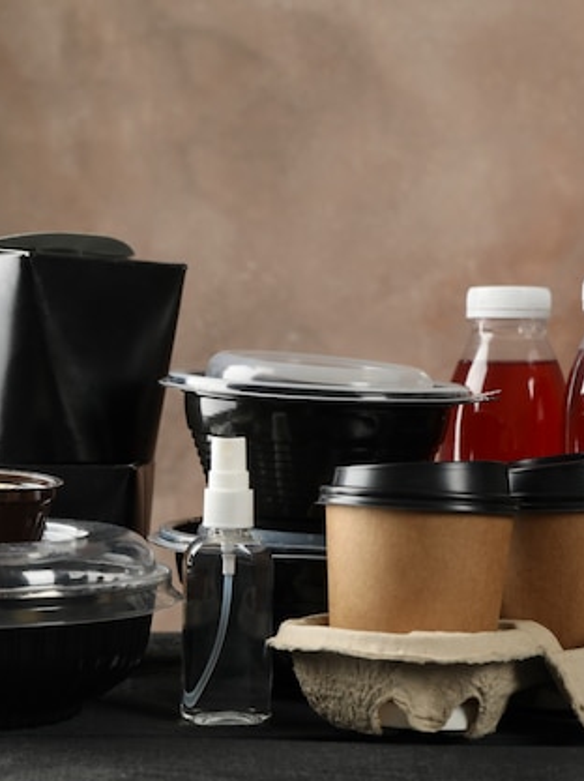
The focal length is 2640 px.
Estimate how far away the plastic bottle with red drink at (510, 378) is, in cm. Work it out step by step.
Edge pixels: (501, 285), (502, 461)
Actual span ≈ 9.1 cm
Span in the image = √((502 − 501)² + (461 − 285)²) = 176 px
Distance = focal length × actual span ÷ span in the image = 2640 × 9.1 ÷ 176 = 136.5 cm
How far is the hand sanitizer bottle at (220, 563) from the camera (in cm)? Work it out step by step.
Edge pixels: (232, 436), (225, 726)
Actual span ≈ 13.5 cm
Span in the image = √((232 − 225)² + (726 − 436)²) = 290 px
Distance = focal length × actual span ÷ span in the image = 2640 × 13.5 ÷ 290 = 122.9 cm
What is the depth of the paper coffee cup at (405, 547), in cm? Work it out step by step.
Edge pixels: (325, 547), (510, 547)
Actual span ≈ 8.2 cm
Span in the image = 510 − 325 = 185 px
Distance = focal length × actual span ÷ span in the image = 2640 × 8.2 ÷ 185 = 117.0 cm
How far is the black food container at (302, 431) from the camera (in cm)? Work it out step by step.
Edge pixels: (162, 380), (478, 401)
Actual span ≈ 15.1 cm
Span in the image = √((478 − 162)² + (401 − 380)²) = 317 px
Distance = focal length × actual span ÷ span in the image = 2640 × 15.1 ÷ 317 = 125.8 cm
